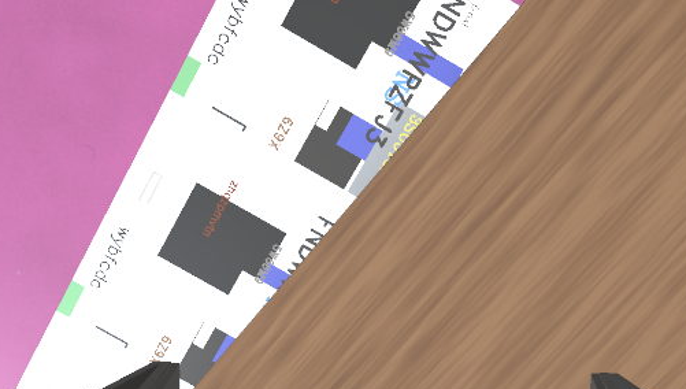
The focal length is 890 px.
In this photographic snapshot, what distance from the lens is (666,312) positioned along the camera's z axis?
0.831ft

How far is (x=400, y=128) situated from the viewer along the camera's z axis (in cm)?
25.3

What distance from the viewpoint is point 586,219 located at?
0.249 metres

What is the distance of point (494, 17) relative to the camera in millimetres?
240

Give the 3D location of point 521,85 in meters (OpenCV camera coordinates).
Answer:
(0.049, -0.030, 0.242)

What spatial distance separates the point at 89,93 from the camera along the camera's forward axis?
26.4cm

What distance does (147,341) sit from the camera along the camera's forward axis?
0.282 m

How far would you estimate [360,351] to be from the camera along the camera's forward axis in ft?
0.888

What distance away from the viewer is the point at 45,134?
270 millimetres

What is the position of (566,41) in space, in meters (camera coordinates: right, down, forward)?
(0.061, -0.042, 0.237)

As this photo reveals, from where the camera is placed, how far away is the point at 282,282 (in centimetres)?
27.1

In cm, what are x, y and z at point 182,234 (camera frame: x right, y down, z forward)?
(-4.7, 1.2, 27.1)
